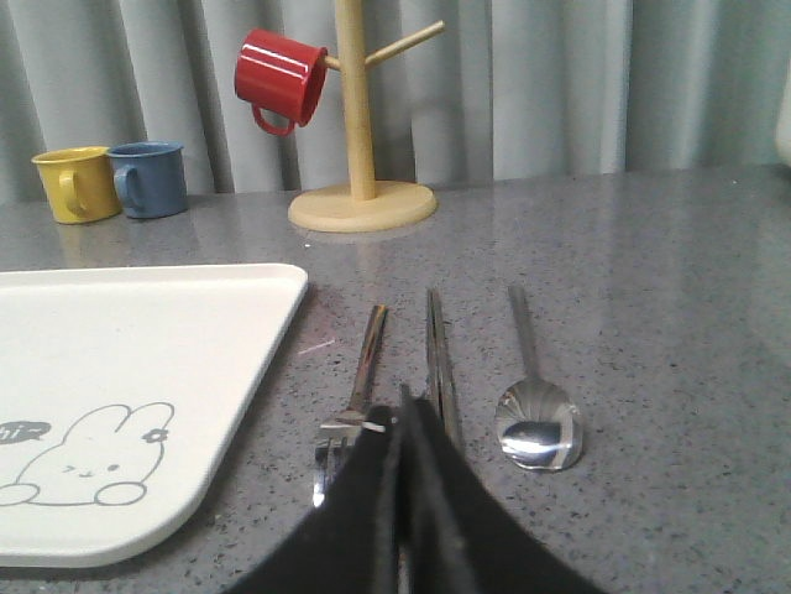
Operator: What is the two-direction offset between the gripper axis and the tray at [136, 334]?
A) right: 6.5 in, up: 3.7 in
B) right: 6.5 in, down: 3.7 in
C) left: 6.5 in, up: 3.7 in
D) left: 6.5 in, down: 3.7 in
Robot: D) left: 6.5 in, down: 3.7 in
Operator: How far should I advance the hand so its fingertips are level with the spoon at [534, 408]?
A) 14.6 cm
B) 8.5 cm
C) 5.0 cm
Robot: A) 14.6 cm
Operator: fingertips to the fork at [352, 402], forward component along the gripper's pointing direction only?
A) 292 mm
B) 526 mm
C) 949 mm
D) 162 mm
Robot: D) 162 mm
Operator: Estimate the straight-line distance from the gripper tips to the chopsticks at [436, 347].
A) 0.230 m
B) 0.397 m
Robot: A) 0.230 m
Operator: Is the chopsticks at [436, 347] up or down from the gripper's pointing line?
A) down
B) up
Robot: A) down
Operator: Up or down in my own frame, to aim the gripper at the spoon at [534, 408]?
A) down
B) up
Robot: A) down
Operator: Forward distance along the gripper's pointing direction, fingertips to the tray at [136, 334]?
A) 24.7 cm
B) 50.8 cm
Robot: A) 24.7 cm
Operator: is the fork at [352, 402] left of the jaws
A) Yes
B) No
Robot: A) Yes
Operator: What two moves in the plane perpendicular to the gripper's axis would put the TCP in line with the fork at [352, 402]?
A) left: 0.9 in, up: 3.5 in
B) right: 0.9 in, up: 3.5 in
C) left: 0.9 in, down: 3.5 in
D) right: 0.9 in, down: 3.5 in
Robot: C) left: 0.9 in, down: 3.5 in
